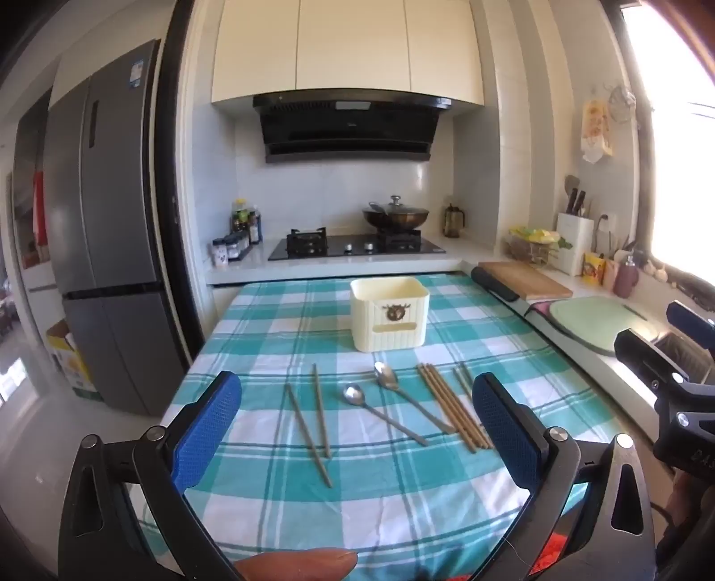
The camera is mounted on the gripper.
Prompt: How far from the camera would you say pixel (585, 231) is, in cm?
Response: The depth is 79.8 centimeters.

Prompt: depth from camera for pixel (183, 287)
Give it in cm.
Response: It's about 89.0 centimeters away.

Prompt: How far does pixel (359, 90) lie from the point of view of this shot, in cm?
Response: 93.2 centimeters or so.

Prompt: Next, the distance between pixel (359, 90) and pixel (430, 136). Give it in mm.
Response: They're about 479 millimeters apart.

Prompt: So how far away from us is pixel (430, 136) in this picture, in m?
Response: Its depth is about 1.229 meters.

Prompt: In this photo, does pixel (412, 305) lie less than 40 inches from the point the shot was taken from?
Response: yes

